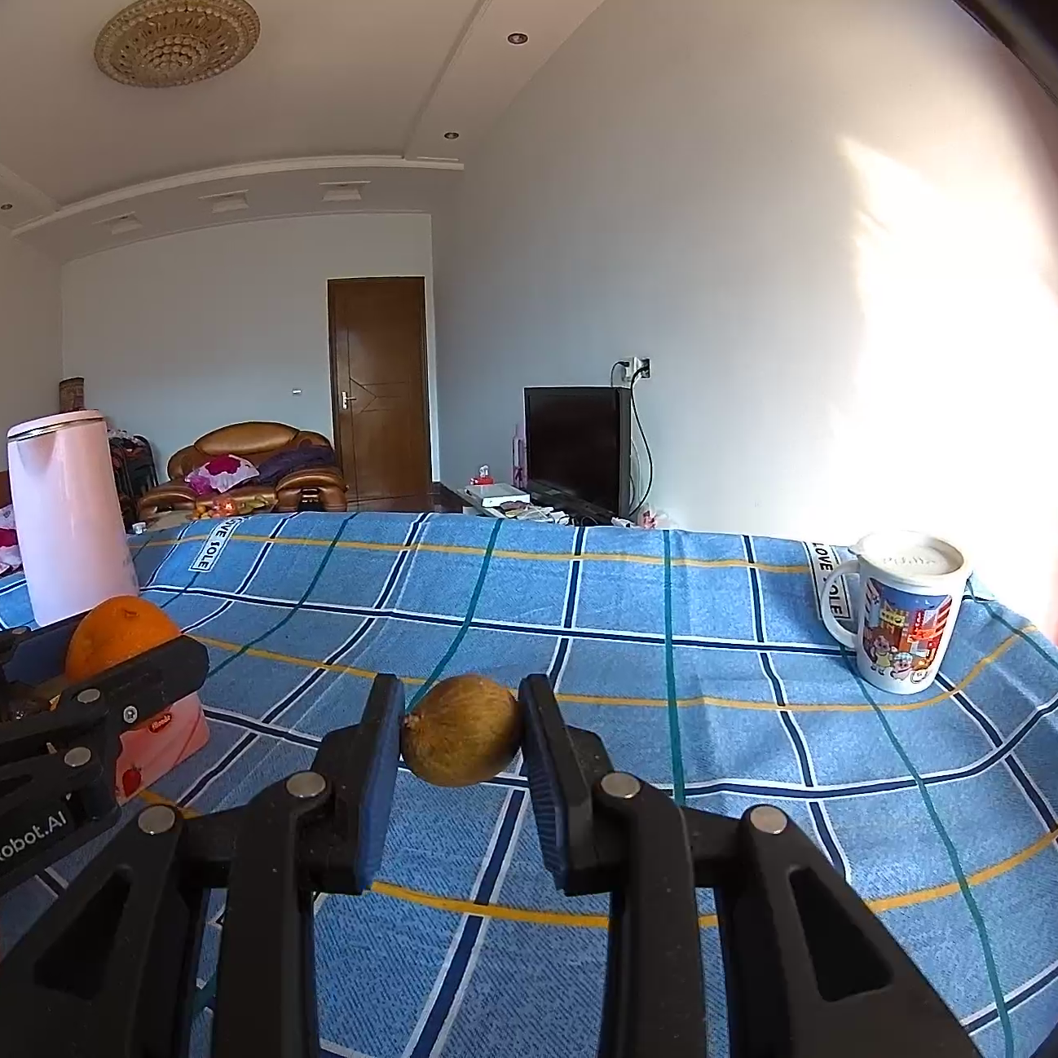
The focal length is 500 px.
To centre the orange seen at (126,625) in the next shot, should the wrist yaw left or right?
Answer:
Left.
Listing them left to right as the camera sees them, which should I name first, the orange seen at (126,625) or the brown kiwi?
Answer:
The orange.
